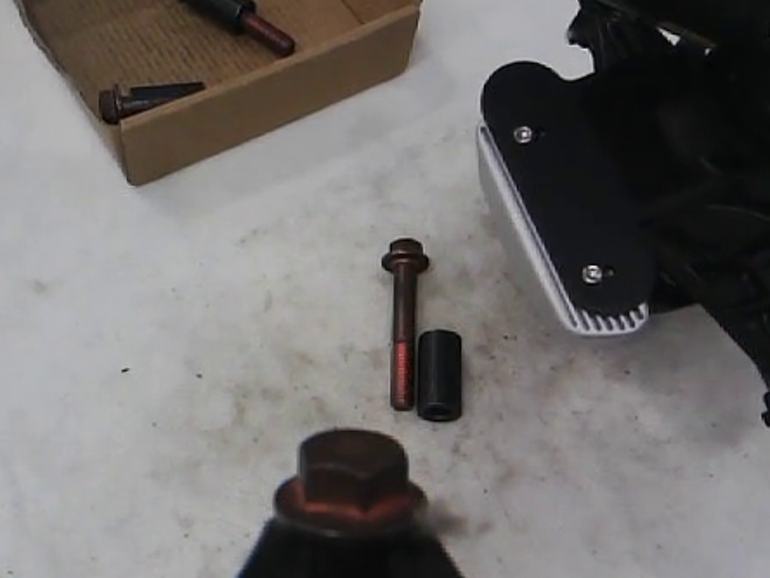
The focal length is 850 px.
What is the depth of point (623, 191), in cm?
23.1
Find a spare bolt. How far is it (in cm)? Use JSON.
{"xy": [403, 328], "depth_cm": 34.8}
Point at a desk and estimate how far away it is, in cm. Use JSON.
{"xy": [33, 481], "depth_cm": 31.9}
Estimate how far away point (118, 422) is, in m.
0.332
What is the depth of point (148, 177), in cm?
38.4
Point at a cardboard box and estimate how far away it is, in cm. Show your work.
Pixel: (276, 96)
Opposite edges: (63, 72), (401, 72)
Apparent span = 401 - 63 = 338 px
Actual span ≈ 16.4 cm
Depth = focal length × actual span / apparent span = 850 × 16.4 / 338 = 41.2 cm
